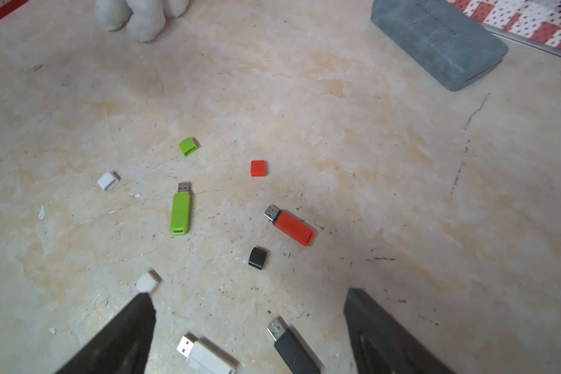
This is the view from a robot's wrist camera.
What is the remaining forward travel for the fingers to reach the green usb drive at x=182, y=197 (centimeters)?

16.6 cm

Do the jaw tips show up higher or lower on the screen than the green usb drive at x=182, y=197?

lower

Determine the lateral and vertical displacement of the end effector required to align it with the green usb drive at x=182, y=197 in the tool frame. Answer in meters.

left by 0.075 m and down by 0.052 m

